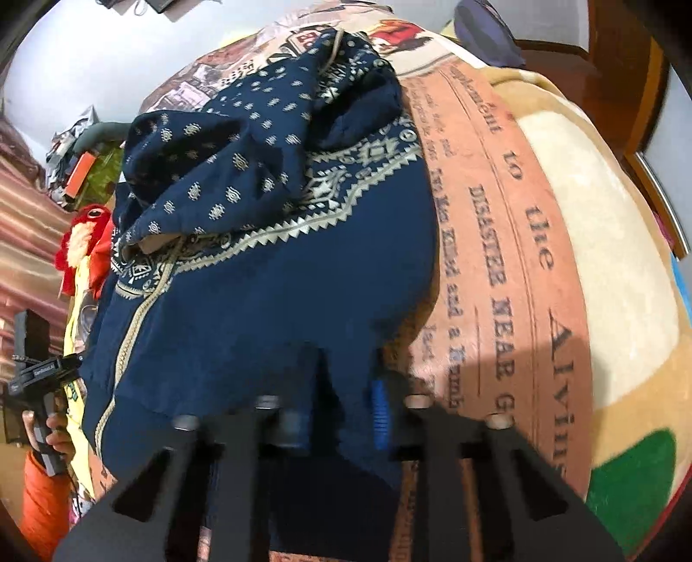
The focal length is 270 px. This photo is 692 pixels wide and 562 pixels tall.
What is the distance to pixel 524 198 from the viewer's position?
11.6 centimetres

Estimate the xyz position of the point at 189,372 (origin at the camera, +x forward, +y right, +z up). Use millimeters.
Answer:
(127, -83, -48)

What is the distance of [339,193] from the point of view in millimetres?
159

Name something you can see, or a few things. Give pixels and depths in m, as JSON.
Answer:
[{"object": "blanket", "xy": [510, 260], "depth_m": 0.113}]

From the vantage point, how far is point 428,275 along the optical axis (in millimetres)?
124

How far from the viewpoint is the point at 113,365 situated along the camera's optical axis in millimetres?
155

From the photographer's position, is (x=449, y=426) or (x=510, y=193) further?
(x=510, y=193)

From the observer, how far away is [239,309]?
0.135 m

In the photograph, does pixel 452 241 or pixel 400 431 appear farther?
pixel 452 241

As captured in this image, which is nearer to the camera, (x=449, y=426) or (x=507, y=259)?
(x=449, y=426)

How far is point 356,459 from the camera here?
0.304 feet

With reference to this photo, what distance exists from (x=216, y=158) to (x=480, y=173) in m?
0.172

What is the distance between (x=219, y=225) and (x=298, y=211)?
5.2cm

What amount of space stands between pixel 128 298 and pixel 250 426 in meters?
0.221

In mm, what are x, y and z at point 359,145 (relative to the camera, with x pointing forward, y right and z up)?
(184, 16, 107)

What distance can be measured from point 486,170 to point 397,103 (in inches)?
3.76

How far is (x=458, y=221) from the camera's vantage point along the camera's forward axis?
13.6 centimetres

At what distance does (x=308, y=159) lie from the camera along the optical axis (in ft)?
0.619
